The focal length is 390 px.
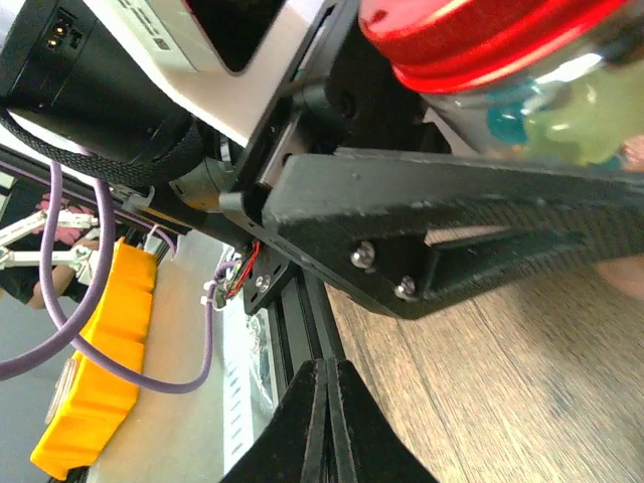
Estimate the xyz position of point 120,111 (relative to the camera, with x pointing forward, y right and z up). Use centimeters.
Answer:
(14.7, -7.5, 4.9)

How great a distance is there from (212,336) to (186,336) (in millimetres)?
84

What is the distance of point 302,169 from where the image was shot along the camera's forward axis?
0.307 ft

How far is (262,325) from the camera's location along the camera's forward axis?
321 mm

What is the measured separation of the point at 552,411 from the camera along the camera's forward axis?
13.3cm

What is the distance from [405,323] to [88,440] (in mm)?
505

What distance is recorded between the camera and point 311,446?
0.202ft

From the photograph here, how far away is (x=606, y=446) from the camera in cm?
11.8

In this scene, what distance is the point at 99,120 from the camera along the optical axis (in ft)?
0.480

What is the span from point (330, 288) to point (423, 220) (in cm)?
19.2

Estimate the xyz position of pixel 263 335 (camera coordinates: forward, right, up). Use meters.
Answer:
(0.312, -0.045, -0.075)

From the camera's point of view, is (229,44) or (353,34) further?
(353,34)

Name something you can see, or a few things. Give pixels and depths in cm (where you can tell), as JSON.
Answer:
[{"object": "clear jar", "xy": [548, 111]}, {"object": "lid", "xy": [483, 30], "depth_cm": 5.8}]

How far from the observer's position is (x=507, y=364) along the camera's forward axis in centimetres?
15.2

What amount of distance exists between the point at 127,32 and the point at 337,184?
2.31 inches

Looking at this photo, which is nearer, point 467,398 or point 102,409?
point 467,398

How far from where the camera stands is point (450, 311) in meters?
0.184

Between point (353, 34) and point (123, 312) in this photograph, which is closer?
point (353, 34)
